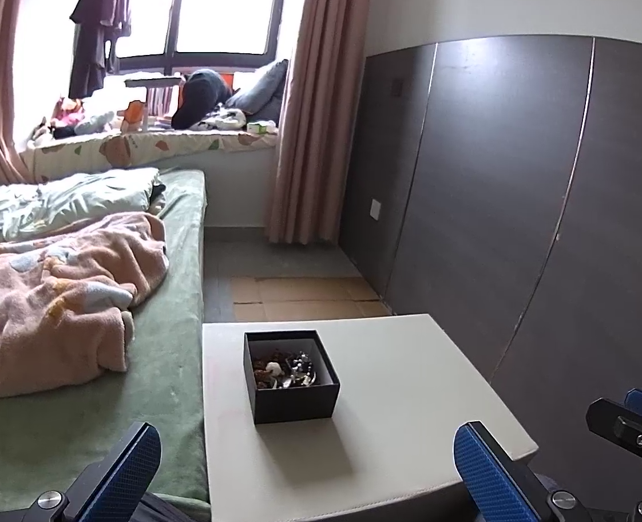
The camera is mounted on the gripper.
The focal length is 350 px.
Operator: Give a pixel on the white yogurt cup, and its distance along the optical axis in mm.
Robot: I can't tell, because I don't see any white yogurt cup.
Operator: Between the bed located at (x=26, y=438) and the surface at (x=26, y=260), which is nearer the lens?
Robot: the bed located at (x=26, y=438)
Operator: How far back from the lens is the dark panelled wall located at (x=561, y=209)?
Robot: around 708 mm
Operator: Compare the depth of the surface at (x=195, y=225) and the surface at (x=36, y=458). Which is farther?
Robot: the surface at (x=195, y=225)
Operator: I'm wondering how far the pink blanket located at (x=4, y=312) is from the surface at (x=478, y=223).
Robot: around 1165 mm
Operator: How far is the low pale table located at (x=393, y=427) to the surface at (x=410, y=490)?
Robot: around 99 mm
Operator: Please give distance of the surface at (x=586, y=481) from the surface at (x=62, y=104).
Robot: around 3298 mm
